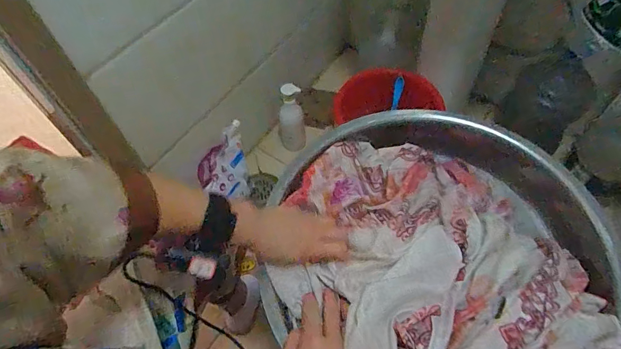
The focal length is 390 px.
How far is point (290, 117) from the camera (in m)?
1.162
